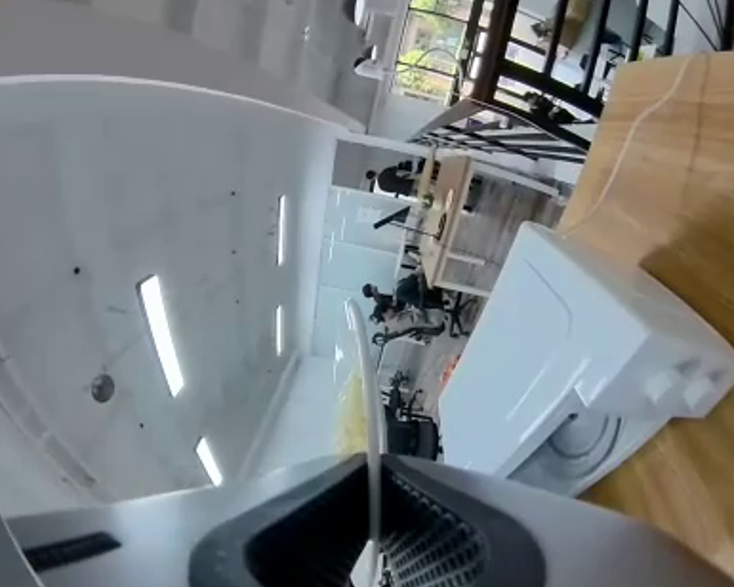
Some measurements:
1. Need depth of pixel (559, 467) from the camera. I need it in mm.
424
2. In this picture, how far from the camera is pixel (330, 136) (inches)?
185.0
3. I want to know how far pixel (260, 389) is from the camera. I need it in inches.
222.8
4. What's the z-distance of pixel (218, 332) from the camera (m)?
4.474
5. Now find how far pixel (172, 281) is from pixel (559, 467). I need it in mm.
3956
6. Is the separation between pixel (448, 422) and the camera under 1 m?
yes
